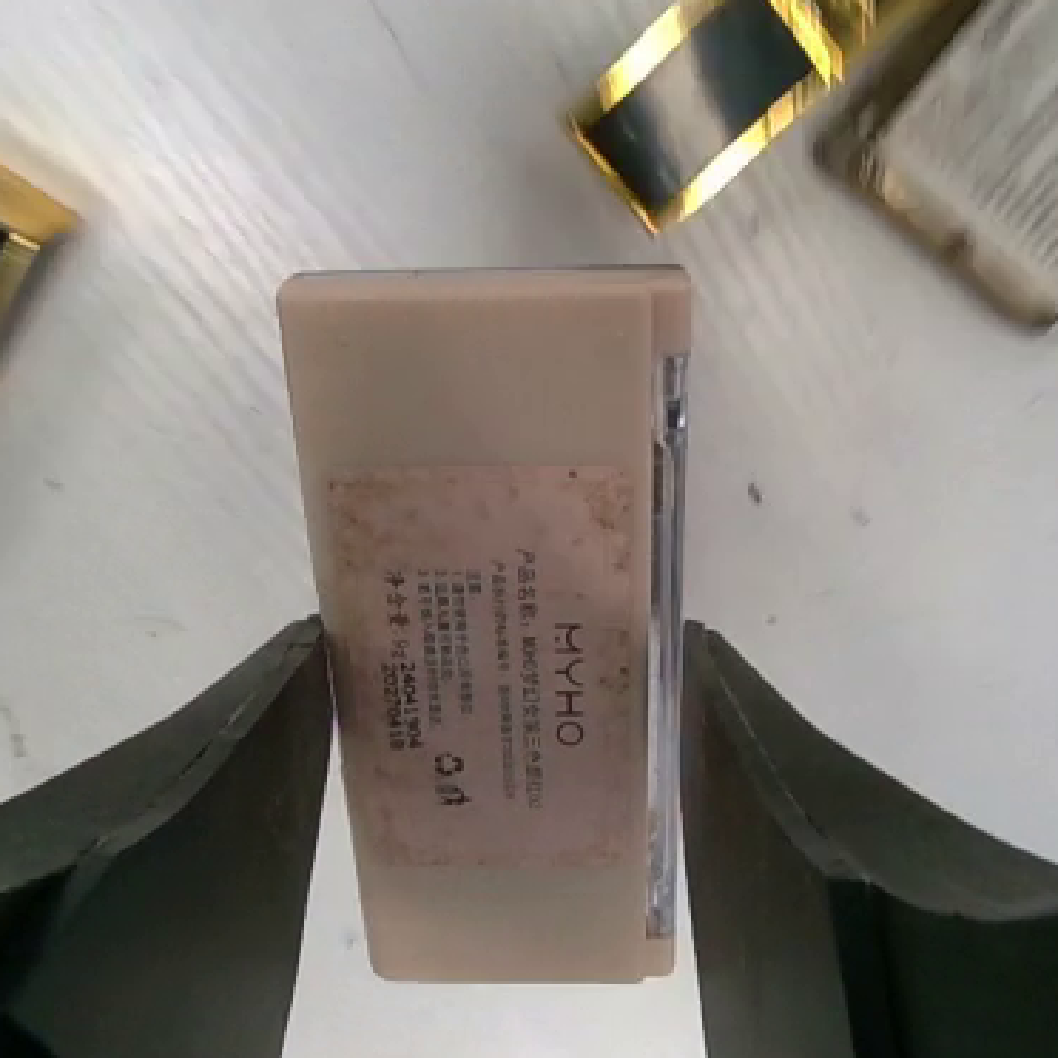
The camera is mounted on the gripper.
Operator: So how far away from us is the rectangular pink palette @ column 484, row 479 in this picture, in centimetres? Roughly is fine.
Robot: Looks like 13 centimetres.
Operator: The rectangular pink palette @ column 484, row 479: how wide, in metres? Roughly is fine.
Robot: About 0.04 metres.
